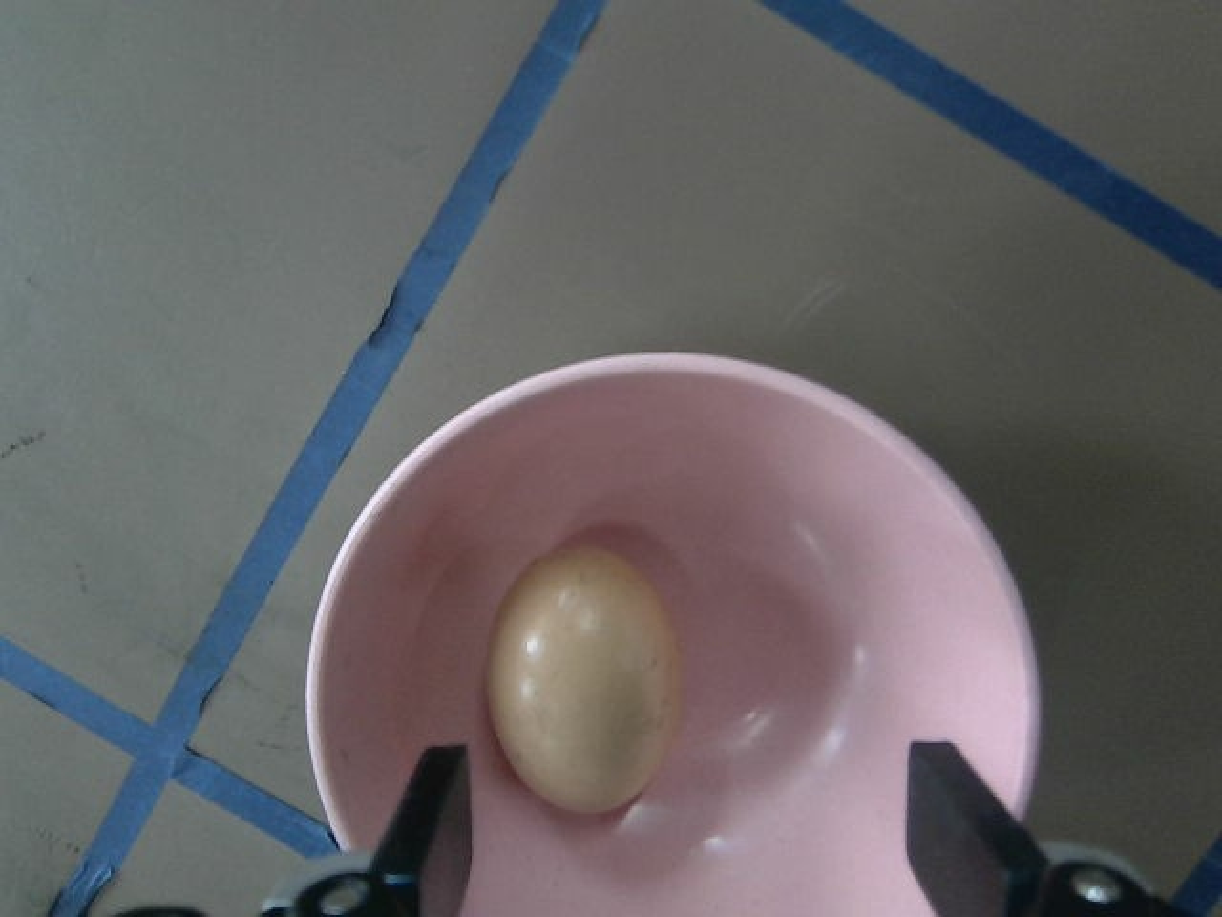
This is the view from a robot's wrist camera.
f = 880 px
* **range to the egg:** 7.3 inches
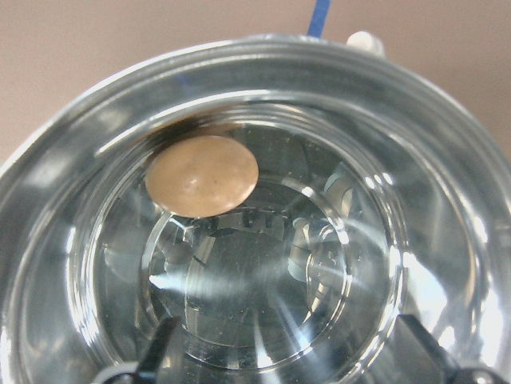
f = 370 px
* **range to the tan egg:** 7.3 inches
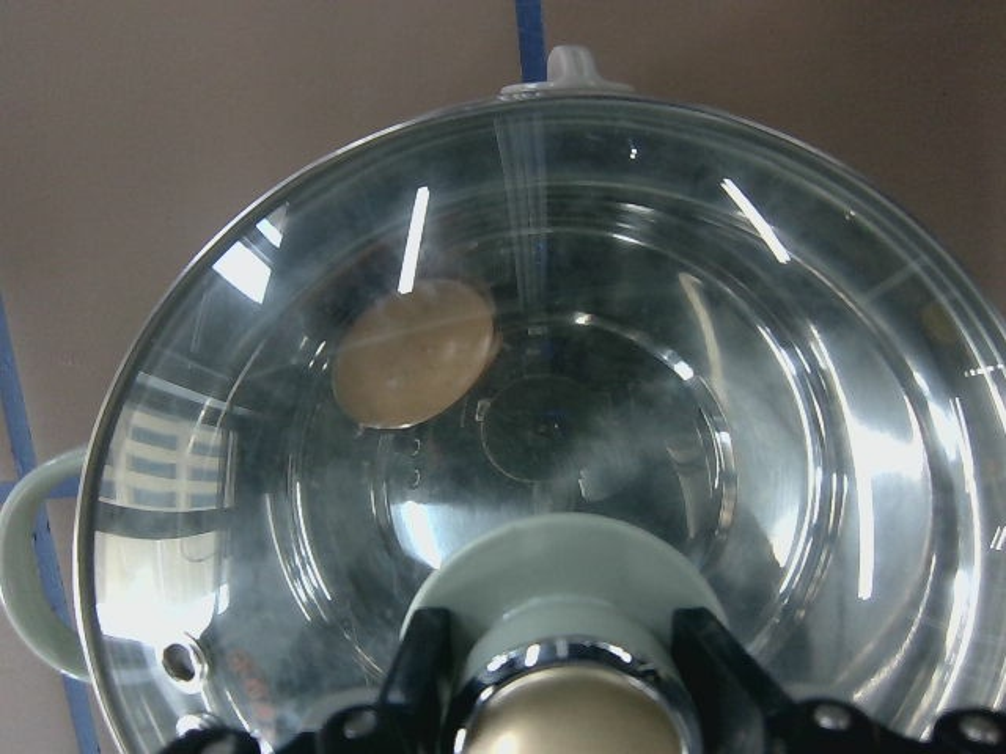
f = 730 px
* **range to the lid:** 10.1 inches
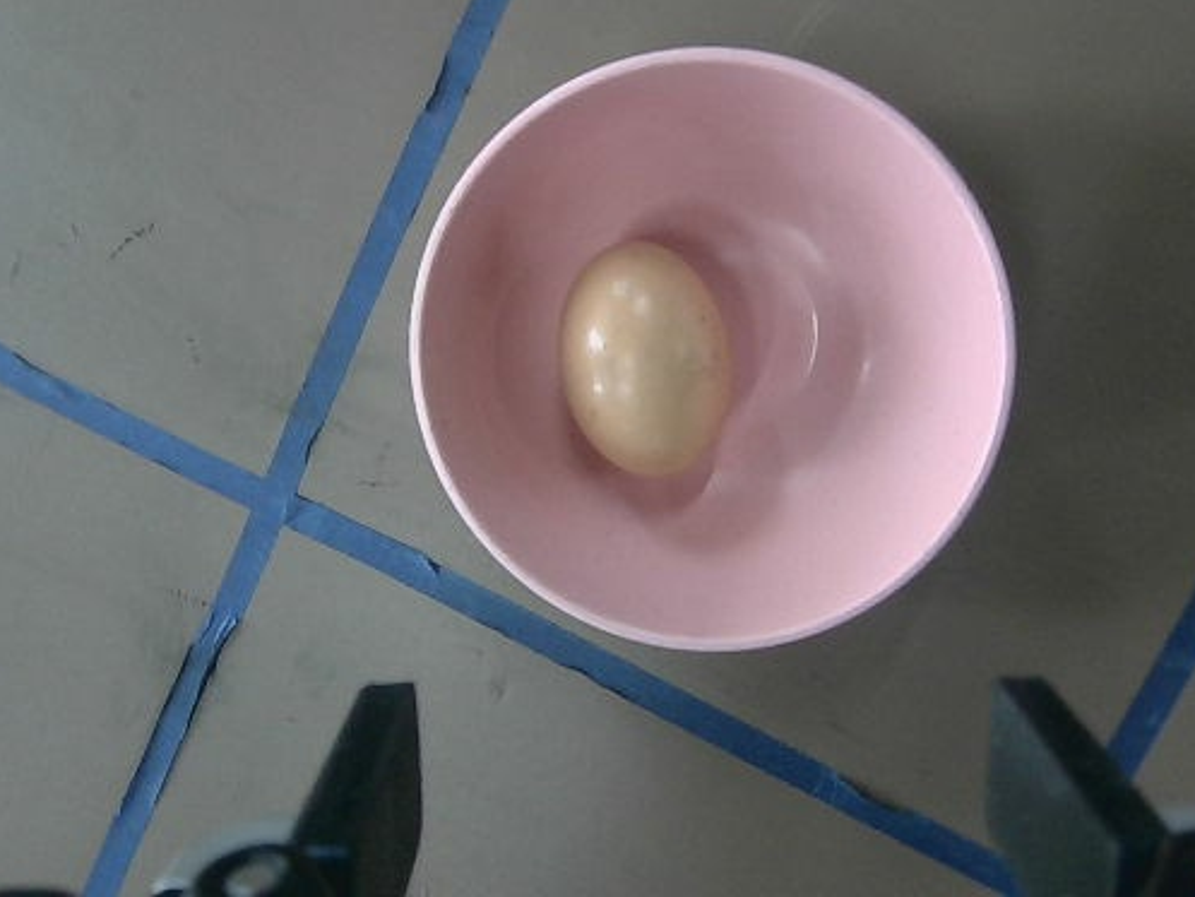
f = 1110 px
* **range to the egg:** 10.6 inches
